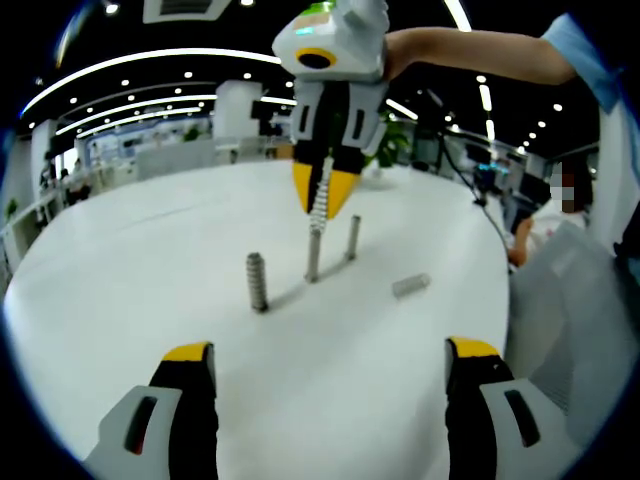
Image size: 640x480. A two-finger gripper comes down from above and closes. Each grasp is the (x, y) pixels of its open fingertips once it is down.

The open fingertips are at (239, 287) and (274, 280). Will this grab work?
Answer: Yes

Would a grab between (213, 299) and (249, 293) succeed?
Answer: No

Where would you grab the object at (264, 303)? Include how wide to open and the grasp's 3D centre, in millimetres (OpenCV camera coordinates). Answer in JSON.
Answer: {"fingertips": [[226, 290], [287, 278]], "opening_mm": 55, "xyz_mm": [-59, 34, 174]}

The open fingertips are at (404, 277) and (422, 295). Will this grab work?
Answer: Yes

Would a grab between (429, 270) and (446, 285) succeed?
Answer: No

